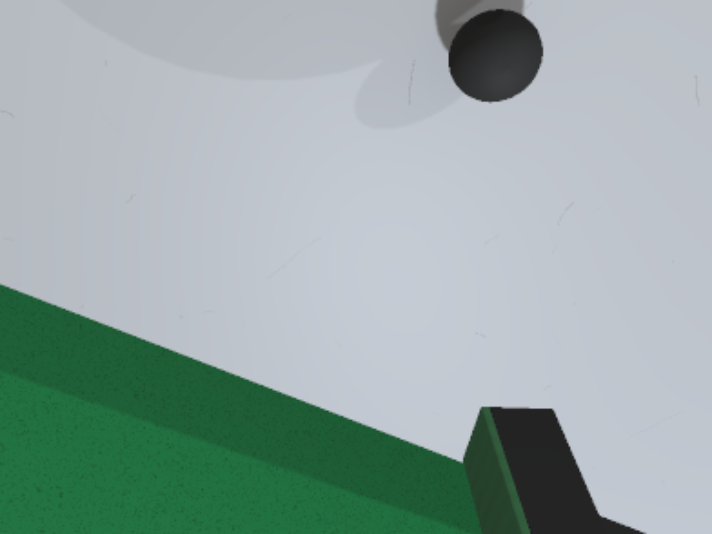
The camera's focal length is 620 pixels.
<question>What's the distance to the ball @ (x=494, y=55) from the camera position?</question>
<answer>19.4 cm.</answer>
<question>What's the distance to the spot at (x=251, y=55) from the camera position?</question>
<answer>21.0 cm.</answer>
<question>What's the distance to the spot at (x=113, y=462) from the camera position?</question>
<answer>46.8 cm.</answer>
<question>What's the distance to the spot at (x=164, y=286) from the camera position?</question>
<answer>26.6 cm.</answer>
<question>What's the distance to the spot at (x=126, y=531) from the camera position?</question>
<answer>43.7 cm.</answer>
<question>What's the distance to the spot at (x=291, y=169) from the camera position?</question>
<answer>23.9 cm.</answer>
